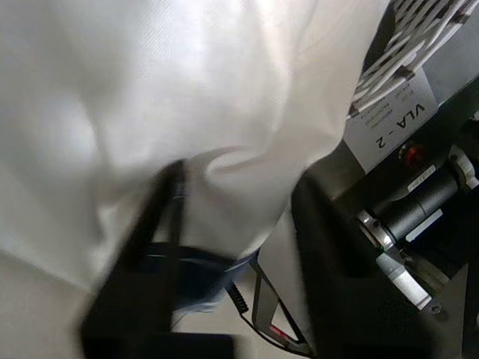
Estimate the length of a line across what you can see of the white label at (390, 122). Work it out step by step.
Real size ≈ 9.9 cm
Endpoints: (351, 151), (432, 93)
Apparent size = √((432 − 351)² + (151 − 93)²) = 100 px
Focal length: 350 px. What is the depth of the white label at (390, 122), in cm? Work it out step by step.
Distance from the camera = focal length × real size / apparent size = 350 × 9.9 / 100 = 34.6 cm
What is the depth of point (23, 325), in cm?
62.9
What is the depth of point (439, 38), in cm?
22.3
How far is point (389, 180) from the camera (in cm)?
39.5
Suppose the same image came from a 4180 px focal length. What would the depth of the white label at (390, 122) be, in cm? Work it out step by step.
Distance from the camera = focal length × real size / apparent size = 4180 × 9.9 / 100 = 413.8 cm
